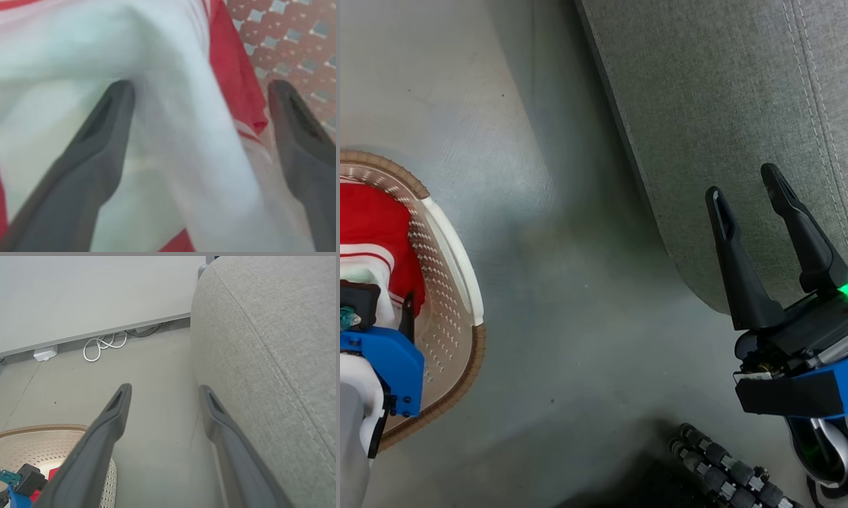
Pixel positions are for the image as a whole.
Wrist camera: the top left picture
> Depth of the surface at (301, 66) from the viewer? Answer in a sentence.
The photo places the surface at (301, 66) at a depth of 12 centimeters.
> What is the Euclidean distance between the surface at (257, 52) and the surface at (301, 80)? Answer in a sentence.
A string stretched from the surface at (257, 52) to the surface at (301, 80) would measure 2 centimeters.
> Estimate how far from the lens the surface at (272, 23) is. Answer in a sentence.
The distance from the camera to the surface at (272, 23) is 12 centimeters.
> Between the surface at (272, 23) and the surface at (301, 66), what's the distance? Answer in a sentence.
The Euclidean distance from the surface at (272, 23) to the surface at (301, 66) measures 2 centimeters.
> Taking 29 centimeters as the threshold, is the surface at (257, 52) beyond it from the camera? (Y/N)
N.
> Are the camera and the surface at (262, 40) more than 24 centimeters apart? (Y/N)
N.
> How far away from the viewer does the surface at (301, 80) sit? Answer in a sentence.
The surface at (301, 80) lies at roughly 13 centimeters from the camera.
